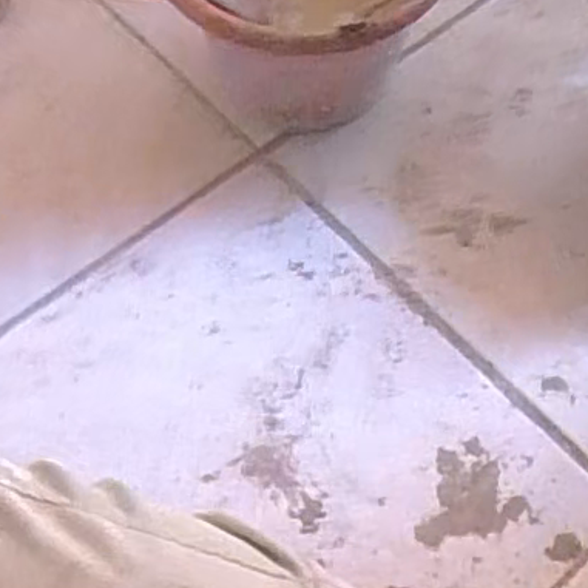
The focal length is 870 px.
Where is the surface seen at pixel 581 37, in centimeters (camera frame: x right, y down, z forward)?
(27.7, -24.8, 83.5)

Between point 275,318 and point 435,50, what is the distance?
0.301m

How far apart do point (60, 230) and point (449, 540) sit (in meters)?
0.400

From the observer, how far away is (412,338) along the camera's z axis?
2.174 ft

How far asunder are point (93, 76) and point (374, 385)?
1.425ft

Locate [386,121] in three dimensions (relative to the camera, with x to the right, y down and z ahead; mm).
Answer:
(80, -149, 746)

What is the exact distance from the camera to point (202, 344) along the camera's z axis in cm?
66.5

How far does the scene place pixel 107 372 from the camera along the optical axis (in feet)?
2.164

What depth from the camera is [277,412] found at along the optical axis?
635 mm

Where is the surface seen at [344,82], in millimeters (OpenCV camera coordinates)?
(41, -169, 686)

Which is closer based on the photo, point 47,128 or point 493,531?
point 493,531

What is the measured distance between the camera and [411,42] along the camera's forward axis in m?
0.766

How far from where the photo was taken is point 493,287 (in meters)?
0.682

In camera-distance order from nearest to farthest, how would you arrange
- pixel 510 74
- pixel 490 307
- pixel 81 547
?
pixel 81 547, pixel 490 307, pixel 510 74

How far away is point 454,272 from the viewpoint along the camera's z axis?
0.688 meters

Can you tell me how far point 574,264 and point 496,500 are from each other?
19.9 centimetres

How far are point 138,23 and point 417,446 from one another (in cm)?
45.9

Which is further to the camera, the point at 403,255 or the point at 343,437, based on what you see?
the point at 403,255

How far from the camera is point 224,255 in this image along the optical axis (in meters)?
0.696

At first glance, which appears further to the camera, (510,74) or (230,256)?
(510,74)

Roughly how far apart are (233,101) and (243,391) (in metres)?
0.263

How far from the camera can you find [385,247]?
27.21 inches

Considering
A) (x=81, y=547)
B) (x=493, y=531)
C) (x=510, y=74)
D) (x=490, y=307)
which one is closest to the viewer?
(x=81, y=547)
